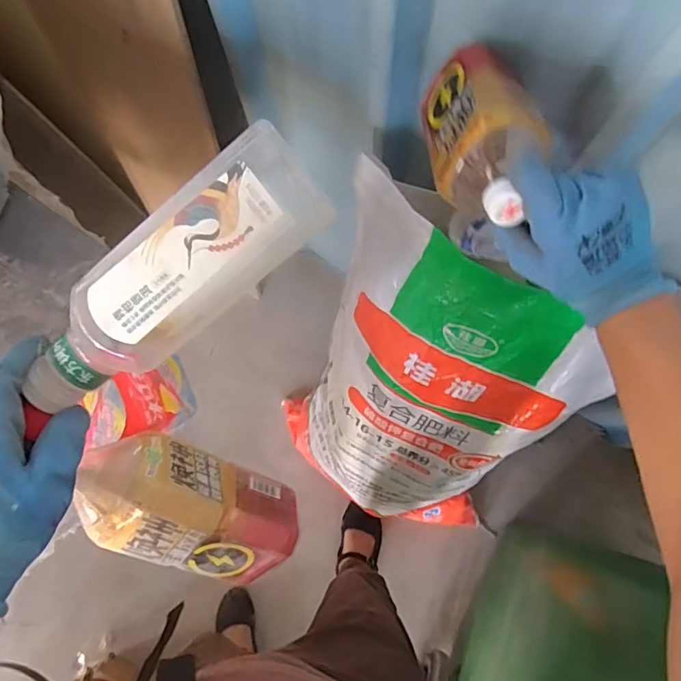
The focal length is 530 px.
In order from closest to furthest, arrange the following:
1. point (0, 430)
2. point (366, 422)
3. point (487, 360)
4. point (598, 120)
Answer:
point (0, 430) < point (598, 120) < point (487, 360) < point (366, 422)

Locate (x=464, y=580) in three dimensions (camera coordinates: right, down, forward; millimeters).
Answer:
(312, 604, 1323)

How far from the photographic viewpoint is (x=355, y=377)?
869mm

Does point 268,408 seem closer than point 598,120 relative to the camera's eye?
No

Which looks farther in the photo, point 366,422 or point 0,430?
point 366,422

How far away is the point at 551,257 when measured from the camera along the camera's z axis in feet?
1.267

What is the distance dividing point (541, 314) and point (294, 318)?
0.919 metres

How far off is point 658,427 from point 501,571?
94.9 centimetres

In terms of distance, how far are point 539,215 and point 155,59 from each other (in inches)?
24.89

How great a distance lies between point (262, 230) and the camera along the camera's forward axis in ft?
1.053

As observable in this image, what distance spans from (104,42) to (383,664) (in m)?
0.910

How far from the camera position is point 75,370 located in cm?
35.4

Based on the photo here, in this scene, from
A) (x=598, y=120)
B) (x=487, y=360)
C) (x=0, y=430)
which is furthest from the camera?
(x=487, y=360)

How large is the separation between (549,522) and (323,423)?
63.1cm

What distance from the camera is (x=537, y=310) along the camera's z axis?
0.618 meters

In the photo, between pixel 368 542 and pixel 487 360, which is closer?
pixel 487 360

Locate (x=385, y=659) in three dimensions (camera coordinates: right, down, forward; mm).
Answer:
(53, 370, 611)

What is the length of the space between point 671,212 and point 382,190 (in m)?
0.329

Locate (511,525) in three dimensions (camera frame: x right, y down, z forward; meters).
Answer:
(0.433, 0.468, 1.331)

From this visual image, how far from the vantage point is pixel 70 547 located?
1.275 meters

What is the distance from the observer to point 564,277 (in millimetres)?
389

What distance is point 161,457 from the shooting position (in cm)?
40.0

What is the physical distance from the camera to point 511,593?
103.9cm
